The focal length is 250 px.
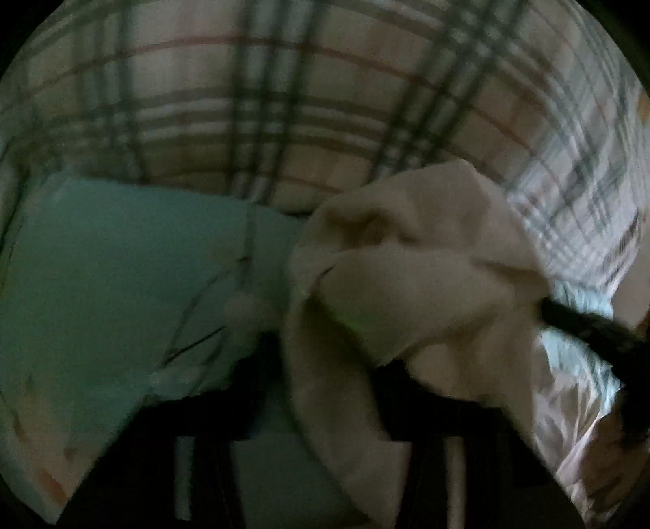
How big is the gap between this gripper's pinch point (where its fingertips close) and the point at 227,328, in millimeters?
51

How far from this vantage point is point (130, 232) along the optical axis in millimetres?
95

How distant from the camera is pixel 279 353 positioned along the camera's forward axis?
103mm

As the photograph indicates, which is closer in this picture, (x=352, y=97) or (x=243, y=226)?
(x=352, y=97)

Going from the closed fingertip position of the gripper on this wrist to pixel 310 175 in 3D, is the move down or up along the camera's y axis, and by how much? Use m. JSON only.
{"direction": "up", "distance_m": 0.083}

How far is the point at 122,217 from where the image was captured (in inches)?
3.74

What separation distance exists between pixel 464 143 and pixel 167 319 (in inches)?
6.23

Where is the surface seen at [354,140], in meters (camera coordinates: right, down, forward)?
(0.015, -0.060, 0.102)

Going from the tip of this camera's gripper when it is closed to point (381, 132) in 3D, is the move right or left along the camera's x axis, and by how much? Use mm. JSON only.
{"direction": "right", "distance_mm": 28}

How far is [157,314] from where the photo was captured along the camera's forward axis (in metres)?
0.092

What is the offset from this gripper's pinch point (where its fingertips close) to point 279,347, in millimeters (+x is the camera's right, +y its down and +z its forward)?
(-18, -3, -26)

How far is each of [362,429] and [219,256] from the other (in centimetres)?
10.0

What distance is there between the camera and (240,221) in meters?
0.117

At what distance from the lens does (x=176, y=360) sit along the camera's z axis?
8.9 cm

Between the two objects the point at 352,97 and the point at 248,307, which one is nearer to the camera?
the point at 352,97

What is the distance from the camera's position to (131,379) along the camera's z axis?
0.254ft

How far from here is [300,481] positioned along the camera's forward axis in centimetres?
8.5

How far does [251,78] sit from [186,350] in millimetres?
112

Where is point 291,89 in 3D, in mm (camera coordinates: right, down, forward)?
(-11, -71, 78)

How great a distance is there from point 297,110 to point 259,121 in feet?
0.055

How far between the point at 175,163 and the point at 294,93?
0.064 m

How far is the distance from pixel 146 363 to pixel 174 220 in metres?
0.068

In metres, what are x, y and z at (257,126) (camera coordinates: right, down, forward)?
(-0.027, -0.062, 0.092)

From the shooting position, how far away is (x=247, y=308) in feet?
0.351
